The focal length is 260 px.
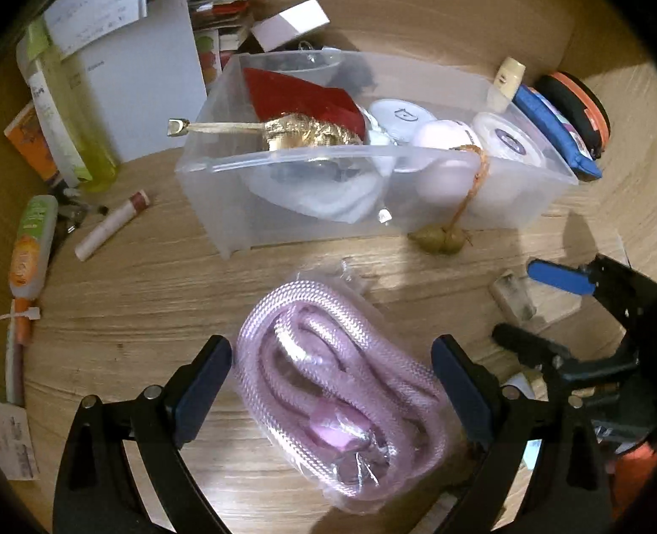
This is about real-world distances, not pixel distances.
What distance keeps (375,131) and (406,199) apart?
0.047 meters

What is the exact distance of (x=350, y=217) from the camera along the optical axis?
0.146m

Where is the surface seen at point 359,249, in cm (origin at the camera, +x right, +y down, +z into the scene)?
(2.0, -1.1, 16.4)

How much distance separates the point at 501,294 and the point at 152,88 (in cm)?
31.7

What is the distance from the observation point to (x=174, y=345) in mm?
128

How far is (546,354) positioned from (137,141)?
1.201 ft

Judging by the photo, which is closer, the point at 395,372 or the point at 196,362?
the point at 196,362

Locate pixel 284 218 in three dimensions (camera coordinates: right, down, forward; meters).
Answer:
(-0.024, -0.026, 0.137)

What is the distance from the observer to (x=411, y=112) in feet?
0.627

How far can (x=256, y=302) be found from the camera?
14.4cm

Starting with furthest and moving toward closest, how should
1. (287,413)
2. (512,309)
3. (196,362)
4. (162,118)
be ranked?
1. (162,118)
2. (512,309)
3. (287,413)
4. (196,362)

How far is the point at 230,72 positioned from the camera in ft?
0.459

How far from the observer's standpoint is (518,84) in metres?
0.229

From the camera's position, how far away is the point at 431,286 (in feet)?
0.506

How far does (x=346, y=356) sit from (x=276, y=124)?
0.365ft

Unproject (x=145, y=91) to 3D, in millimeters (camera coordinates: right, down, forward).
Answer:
(-159, -152, 143)

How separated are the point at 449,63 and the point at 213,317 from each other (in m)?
0.426

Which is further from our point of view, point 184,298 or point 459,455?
point 184,298

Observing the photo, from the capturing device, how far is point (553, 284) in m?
0.140

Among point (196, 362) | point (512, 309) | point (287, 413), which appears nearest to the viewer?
point (196, 362)

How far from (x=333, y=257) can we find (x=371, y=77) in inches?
7.09

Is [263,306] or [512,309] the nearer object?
[263,306]

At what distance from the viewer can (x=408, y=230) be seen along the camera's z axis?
16.6cm
